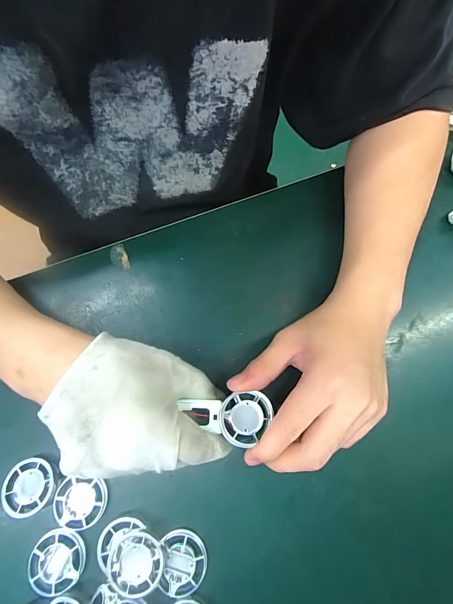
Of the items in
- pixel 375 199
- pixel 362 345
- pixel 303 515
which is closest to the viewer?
pixel 362 345

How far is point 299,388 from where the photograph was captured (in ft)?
0.683

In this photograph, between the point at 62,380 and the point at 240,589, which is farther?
the point at 240,589

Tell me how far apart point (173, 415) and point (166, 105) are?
26.7cm

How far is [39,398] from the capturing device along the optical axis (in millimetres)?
204

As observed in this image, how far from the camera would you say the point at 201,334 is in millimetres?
285

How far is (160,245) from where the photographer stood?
31.8 centimetres

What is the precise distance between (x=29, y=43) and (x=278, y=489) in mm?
368

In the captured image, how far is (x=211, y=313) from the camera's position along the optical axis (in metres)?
0.292

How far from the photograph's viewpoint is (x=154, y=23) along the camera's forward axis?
209 mm

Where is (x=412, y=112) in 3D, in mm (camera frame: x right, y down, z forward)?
(166, -169, 272)

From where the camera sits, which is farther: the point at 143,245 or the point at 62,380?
the point at 143,245

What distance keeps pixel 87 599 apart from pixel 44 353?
17.9 cm

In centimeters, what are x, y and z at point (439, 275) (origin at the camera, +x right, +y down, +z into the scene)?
(22.3, -2.8, 32.3)

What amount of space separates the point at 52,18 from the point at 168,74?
8.9 centimetres

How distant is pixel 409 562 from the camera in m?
0.229

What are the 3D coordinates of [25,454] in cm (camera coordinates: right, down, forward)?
(-16.5, 12.6, 25.2)

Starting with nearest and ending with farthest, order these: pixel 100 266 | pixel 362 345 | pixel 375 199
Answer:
pixel 362 345
pixel 375 199
pixel 100 266

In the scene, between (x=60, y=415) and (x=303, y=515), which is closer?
(x=60, y=415)

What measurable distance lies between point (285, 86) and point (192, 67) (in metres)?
0.096

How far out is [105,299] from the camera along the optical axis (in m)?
0.295

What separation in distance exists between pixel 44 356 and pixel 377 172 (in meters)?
0.311

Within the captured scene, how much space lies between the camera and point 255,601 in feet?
0.728
